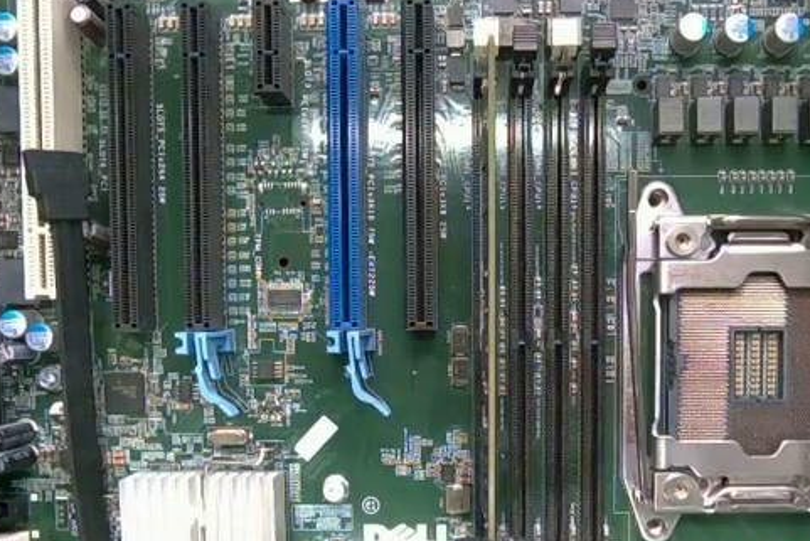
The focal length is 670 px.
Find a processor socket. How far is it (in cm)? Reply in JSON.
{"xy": [756, 316], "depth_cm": 18.6}
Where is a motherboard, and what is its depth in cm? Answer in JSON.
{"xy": [420, 245], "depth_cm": 18.8}
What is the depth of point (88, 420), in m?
0.18
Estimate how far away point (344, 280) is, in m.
0.18
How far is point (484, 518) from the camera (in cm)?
18.3
